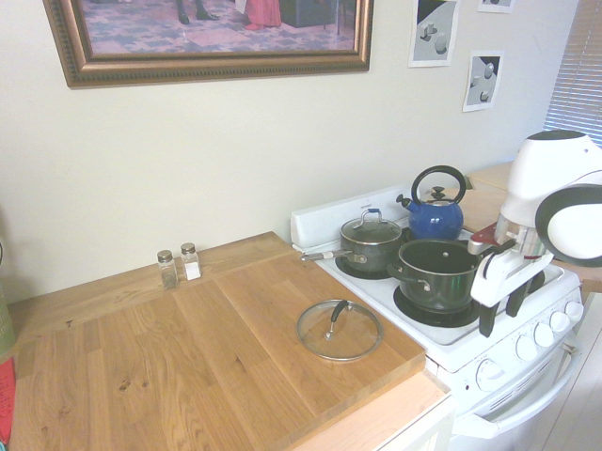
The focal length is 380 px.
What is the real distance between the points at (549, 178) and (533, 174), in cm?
2.0
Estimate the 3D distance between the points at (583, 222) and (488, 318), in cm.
26.9
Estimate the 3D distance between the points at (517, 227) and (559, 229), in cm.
12.0
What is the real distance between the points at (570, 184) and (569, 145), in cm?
5.5
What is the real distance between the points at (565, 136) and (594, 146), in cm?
3.6
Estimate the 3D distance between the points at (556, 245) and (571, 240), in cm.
2.1
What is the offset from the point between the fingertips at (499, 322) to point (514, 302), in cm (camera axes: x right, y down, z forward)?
3.3, -3.6, 0.6
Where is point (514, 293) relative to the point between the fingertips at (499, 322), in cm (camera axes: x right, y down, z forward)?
2.9, -5.3, 0.3
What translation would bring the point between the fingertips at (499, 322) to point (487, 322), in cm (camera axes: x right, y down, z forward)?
-4.2, -1.1, -4.3
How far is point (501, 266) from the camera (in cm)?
55.4
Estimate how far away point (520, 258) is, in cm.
57.7
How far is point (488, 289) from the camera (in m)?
0.569
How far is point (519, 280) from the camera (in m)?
0.610
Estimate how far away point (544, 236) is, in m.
0.474
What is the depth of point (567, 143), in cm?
49.4
